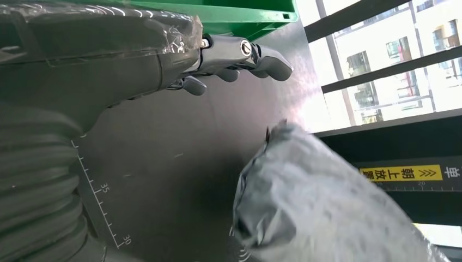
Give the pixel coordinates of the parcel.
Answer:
[322,207]

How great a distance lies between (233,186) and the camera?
29.9cm
